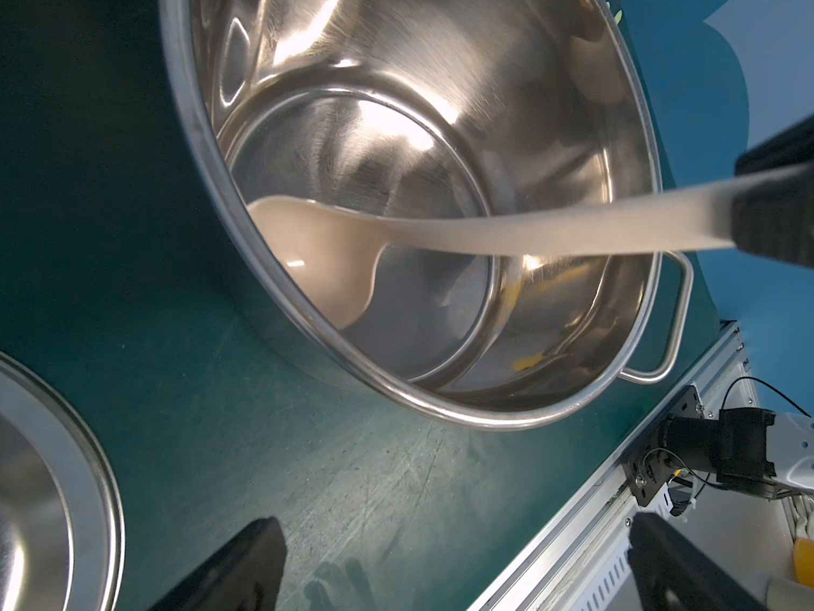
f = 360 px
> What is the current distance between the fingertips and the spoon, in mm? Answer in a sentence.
The gap from the gripper tips to the spoon is around 90 millimetres.
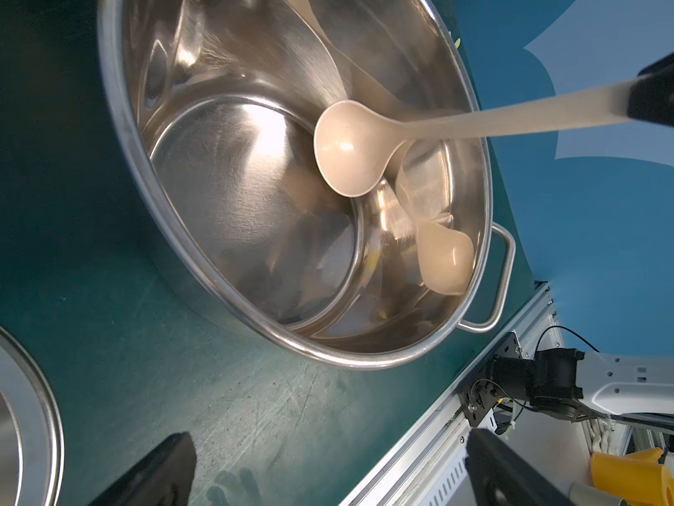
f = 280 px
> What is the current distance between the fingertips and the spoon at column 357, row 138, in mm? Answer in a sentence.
The gap from the gripper tips to the spoon at column 357, row 138 is around 263 millimetres.
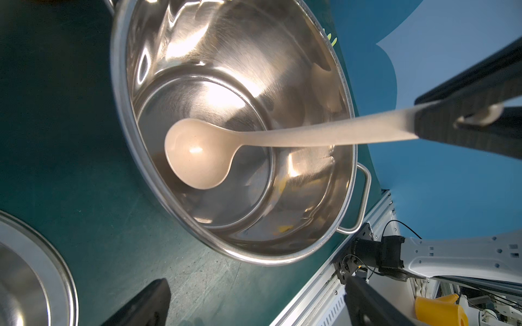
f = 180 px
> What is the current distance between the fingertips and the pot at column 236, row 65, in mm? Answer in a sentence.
The gap from the gripper tips to the pot at column 236, row 65 is around 282 millimetres.
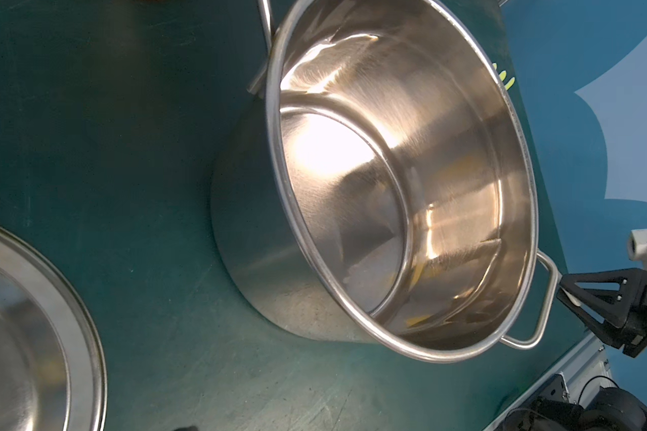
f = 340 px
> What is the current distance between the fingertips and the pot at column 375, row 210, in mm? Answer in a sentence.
The gap from the gripper tips to the pot at column 375, row 210 is around 325 millimetres.
